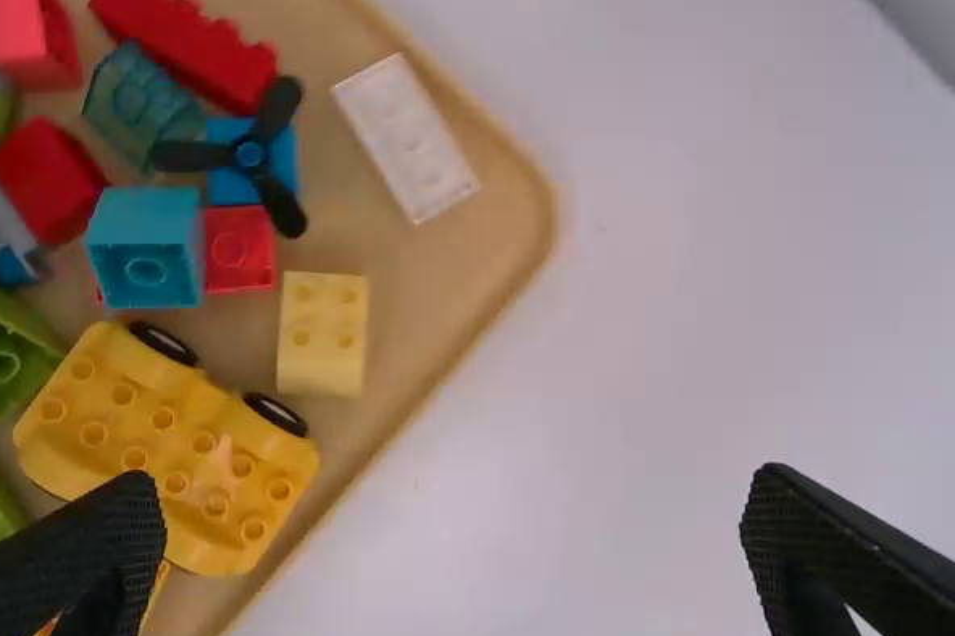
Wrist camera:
In the gripper's forward direction, the gap from the tips to the white brick @ (407, 141) measures 7 in.
Projected onto the approach axis, the distance from the fingertips to the pale yellow brick @ (323, 334) comes to 5 in.
To line up with the pale yellow brick @ (323, 334), the gripper must shift left.
Measured against the claw, the white brick @ (407, 141) lies left.
